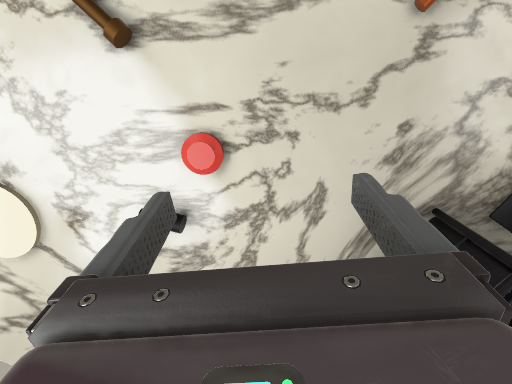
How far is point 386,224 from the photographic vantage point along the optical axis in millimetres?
115

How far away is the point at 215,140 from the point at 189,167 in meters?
0.037

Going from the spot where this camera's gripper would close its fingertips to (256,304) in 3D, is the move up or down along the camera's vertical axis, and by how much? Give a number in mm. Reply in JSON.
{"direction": "down", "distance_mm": 25}

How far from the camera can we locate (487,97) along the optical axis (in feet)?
0.773

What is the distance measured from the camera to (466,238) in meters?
0.227

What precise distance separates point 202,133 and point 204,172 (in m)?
0.037

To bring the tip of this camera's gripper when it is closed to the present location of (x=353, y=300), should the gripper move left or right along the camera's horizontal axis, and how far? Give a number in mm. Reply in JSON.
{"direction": "right", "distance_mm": 20}

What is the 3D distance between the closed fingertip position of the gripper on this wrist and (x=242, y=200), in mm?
112

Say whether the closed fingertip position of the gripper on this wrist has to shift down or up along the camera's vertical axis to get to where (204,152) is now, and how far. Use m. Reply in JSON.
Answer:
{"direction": "up", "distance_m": 0.040}

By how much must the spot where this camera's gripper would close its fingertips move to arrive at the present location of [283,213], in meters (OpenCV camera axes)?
(0.026, 0.020, 0.115)

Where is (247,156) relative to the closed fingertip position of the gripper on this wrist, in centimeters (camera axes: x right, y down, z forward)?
(-1.1, -3.8, 9.4)

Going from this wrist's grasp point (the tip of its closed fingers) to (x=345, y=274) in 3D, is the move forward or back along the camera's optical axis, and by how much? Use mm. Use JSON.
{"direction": "back", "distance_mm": 94}

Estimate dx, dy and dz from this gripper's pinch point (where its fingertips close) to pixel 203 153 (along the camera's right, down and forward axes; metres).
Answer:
(-0.052, -0.039, 0.080)

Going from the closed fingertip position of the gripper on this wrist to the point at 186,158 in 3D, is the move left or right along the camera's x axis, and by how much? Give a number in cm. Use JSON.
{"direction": "left", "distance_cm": 6.9}

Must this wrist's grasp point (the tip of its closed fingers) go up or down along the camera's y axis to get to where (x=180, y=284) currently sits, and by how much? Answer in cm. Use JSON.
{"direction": "down", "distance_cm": 2.3}

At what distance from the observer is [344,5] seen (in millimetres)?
214

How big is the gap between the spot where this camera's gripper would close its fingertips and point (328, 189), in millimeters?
126

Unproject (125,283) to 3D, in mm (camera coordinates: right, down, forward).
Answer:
(-38, 26, 76)

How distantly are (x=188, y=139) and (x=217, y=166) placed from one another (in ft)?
0.119

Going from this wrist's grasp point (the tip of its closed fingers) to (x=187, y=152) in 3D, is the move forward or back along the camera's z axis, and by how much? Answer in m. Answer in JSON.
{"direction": "forward", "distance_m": 0.080}
